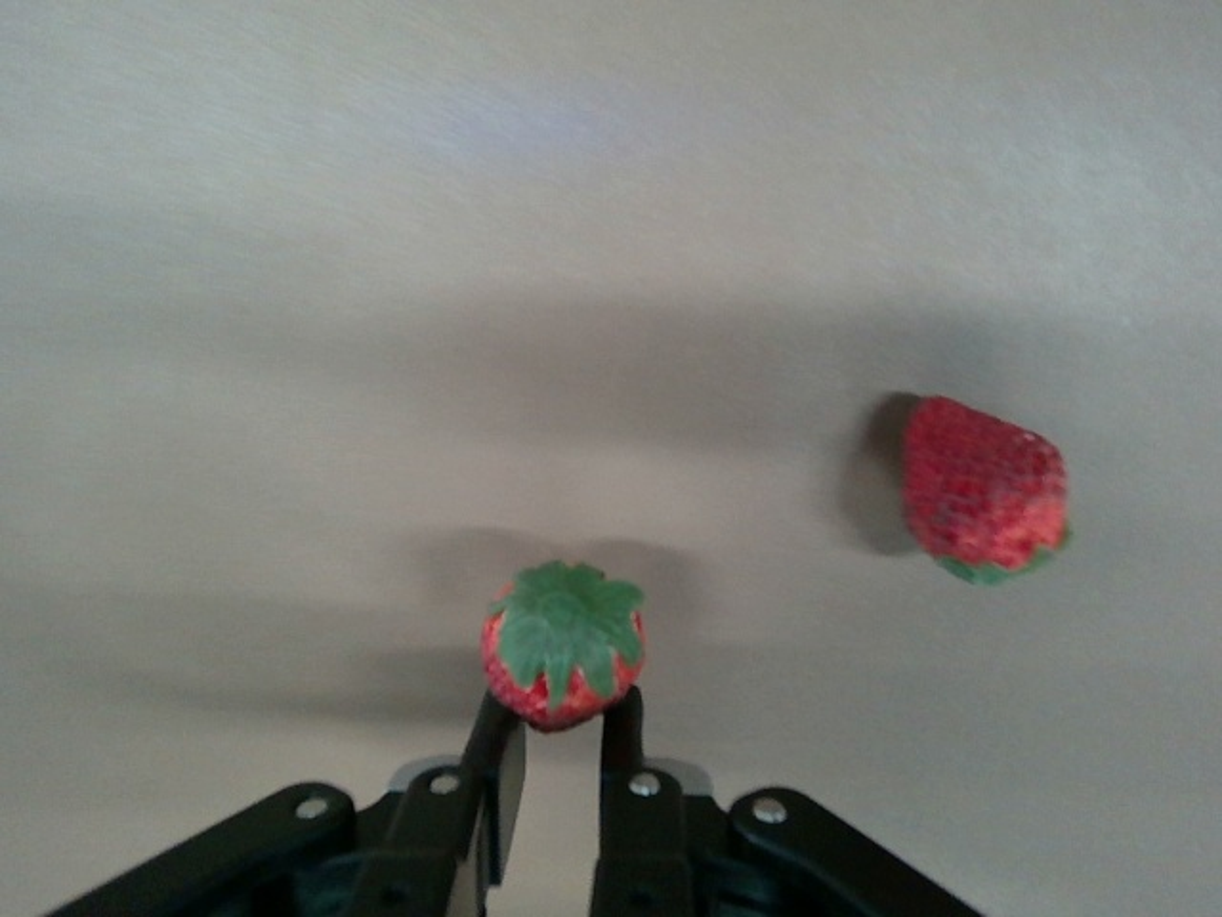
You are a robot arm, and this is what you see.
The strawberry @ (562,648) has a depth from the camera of fourteen centimetres.
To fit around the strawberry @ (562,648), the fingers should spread three centimetres.
